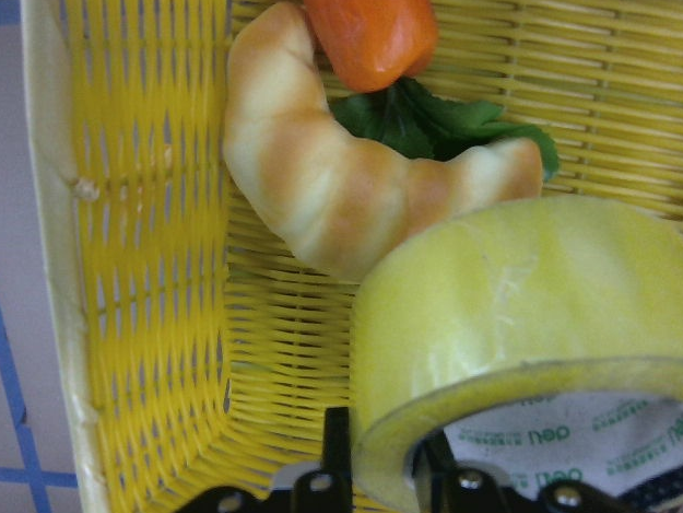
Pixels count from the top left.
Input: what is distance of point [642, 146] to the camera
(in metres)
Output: 0.190 metres.
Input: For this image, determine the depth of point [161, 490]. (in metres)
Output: 0.211 metres.
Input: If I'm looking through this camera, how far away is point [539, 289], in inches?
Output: 4.3 inches.
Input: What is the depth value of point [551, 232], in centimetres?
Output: 11.8 centimetres.
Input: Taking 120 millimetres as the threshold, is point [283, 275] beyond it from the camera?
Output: Yep.
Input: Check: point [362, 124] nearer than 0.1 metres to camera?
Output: Nope.
